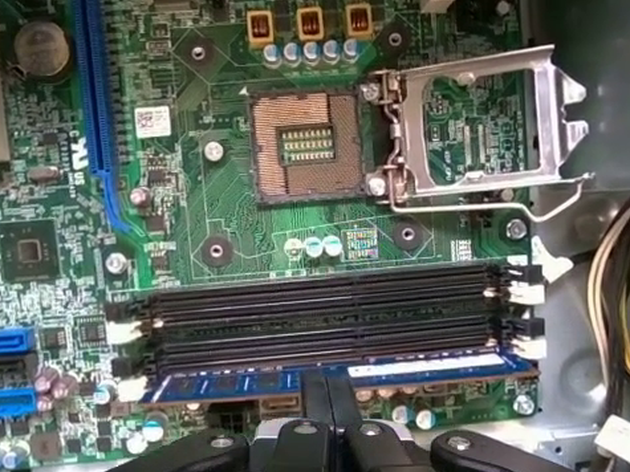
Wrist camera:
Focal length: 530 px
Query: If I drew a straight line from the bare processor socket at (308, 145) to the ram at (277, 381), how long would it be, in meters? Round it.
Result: The bare processor socket at (308, 145) and the ram at (277, 381) are 0.09 meters apart.
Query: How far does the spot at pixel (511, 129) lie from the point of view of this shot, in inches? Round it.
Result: The spot at pixel (511, 129) is at a depth of 8 inches.
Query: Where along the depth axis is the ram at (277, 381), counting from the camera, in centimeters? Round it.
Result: Along the camera's viewing axis, the ram at (277, 381) is 19 centimeters out.
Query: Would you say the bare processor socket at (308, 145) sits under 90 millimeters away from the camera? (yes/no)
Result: no
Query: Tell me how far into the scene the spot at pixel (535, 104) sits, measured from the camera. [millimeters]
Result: From the viewpoint of this photo, the spot at pixel (535, 104) is 189 millimeters away.
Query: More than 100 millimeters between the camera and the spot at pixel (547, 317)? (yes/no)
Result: yes
